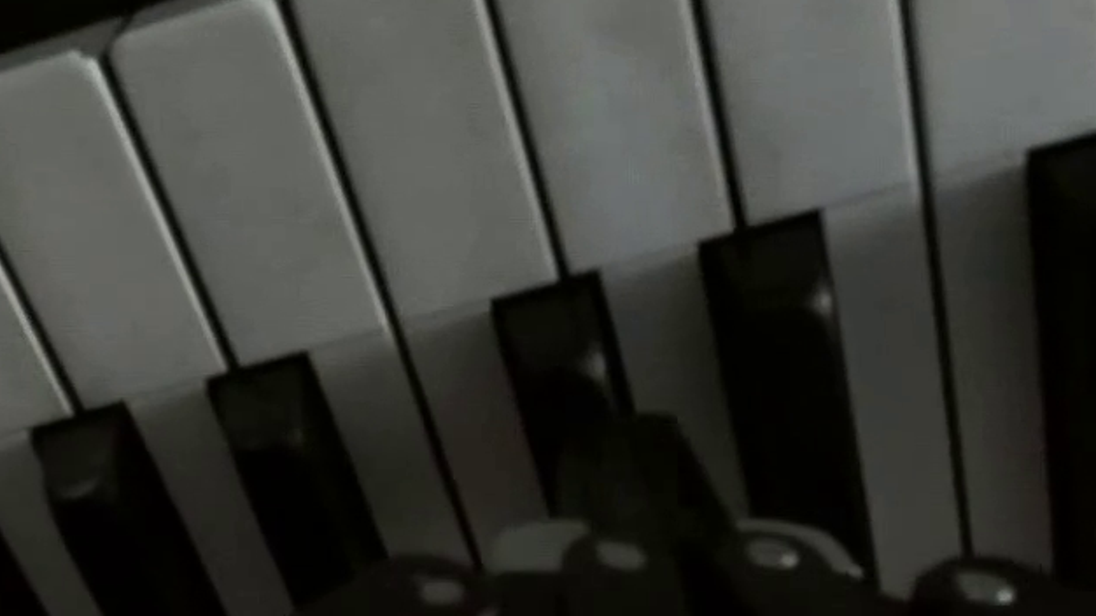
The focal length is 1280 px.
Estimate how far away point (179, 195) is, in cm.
16.5
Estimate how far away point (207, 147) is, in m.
0.162
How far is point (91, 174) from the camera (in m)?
0.164
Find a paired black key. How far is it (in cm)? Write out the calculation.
Position in the image: (548, 363)
Opposite edges: (517, 404), (621, 375)
Size in the image = sqrt((621 - 517)^2 + (404 - 375)^2) = 108 px
Actual size: about 1.4 cm
Distance from the camera = focal length * actual size / size in the image = 1280 * 1.4 / 108 = 16.6 cm
